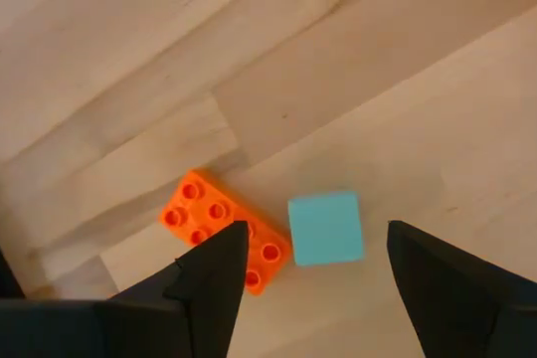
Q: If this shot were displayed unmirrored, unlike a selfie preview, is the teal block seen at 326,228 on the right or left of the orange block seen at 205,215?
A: right
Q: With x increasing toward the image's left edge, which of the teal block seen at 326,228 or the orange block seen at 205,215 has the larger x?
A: the orange block
